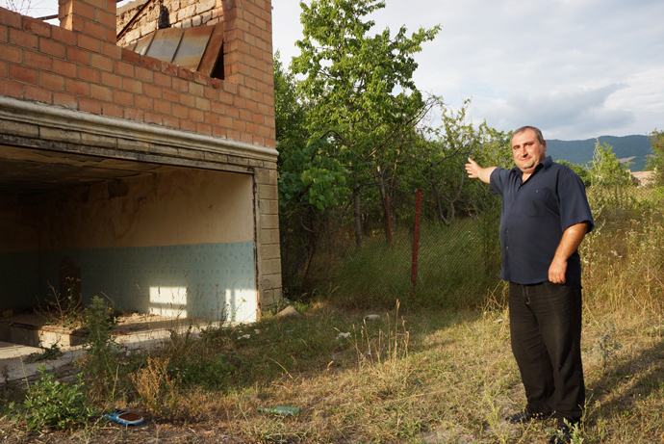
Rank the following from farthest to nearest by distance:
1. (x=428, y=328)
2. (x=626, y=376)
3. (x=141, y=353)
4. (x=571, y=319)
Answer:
(x=428, y=328) > (x=141, y=353) > (x=626, y=376) > (x=571, y=319)

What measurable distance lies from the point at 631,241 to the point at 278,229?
17.1 ft

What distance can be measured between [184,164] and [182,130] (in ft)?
1.43

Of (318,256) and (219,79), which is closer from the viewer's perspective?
(219,79)

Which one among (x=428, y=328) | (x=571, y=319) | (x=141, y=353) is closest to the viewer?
(x=571, y=319)

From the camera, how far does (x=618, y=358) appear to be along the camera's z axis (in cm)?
427

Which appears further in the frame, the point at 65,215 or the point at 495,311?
the point at 65,215

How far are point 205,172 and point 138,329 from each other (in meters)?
2.71

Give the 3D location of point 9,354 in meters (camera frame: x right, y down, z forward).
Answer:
(-4.50, 1.85, 6.21)

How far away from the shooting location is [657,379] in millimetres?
3689

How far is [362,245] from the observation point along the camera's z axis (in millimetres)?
9383

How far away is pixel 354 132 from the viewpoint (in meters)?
13.7

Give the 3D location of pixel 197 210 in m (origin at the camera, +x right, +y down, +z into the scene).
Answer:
(-2.30, -0.20, 7.63)

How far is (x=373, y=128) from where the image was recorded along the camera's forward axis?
1454cm

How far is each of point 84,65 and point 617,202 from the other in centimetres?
790

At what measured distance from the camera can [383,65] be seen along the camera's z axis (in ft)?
50.8

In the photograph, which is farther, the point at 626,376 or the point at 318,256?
the point at 318,256

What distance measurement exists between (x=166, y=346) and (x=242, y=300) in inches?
78.6

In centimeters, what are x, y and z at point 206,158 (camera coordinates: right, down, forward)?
(-172, -87, 610)

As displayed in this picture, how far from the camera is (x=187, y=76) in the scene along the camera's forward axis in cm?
593

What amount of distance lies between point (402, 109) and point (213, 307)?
10192mm

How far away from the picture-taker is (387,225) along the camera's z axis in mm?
8383

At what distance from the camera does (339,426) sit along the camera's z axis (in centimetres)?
312
